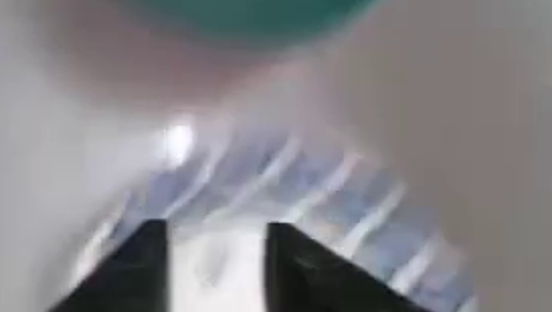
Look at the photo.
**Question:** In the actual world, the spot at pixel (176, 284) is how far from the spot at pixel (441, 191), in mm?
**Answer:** 147 mm

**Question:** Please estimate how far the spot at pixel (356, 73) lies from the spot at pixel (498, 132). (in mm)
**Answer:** 85 mm

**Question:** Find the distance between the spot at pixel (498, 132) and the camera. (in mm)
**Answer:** 375 mm

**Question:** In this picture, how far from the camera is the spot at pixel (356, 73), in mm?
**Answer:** 349 mm

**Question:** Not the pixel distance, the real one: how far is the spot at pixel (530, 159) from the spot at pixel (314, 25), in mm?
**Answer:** 191 mm

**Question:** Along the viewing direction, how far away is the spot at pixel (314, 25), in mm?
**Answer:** 239 mm

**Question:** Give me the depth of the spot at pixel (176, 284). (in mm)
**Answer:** 295 mm

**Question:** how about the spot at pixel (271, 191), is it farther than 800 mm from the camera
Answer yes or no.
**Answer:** no

